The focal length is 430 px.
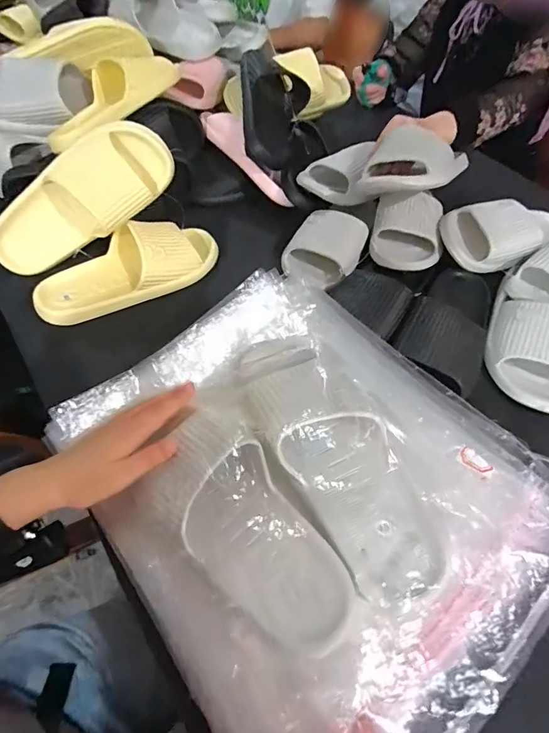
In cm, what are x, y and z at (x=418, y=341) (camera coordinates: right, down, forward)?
(18.3, -3.2, 55.1)

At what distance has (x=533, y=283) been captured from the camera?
62.3cm

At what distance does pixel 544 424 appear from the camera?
52.9cm

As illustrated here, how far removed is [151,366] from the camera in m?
0.475

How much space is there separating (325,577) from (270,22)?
155.2 centimetres

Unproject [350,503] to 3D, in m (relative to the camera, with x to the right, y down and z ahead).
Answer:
(0.067, 0.121, 0.382)

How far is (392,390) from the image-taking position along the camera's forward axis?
0.469 meters

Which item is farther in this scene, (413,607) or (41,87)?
(41,87)

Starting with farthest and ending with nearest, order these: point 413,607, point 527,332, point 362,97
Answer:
1. point 362,97
2. point 527,332
3. point 413,607

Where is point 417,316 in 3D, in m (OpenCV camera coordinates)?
(0.182, -0.064, 0.551)

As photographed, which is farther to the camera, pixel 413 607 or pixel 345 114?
pixel 345 114

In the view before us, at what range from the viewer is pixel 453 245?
2.106 feet

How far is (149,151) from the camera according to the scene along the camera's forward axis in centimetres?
56.7

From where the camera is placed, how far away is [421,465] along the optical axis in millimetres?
400

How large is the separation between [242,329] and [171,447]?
16.9cm

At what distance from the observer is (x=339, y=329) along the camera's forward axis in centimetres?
52.9

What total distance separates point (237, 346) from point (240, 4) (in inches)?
55.43

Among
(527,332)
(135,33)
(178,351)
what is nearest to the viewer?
(178,351)

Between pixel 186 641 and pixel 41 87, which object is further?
pixel 41 87

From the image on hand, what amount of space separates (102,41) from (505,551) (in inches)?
34.07

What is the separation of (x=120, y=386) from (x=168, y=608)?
22.3 cm

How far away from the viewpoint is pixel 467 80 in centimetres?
104.4

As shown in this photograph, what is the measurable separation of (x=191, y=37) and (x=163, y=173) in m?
0.362
